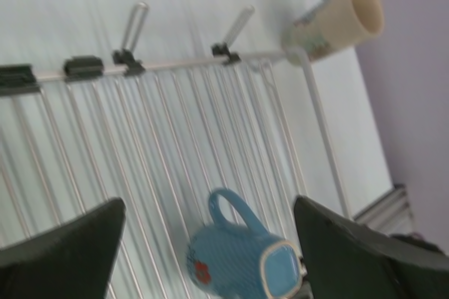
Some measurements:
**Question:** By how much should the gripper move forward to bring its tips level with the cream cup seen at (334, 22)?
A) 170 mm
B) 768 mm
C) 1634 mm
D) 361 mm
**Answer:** D

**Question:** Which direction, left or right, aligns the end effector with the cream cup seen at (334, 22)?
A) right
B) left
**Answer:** A

